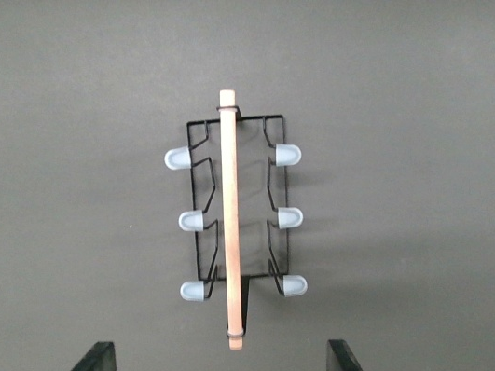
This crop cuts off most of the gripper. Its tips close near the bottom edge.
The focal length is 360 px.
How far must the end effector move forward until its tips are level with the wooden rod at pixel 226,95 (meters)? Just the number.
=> 0.171
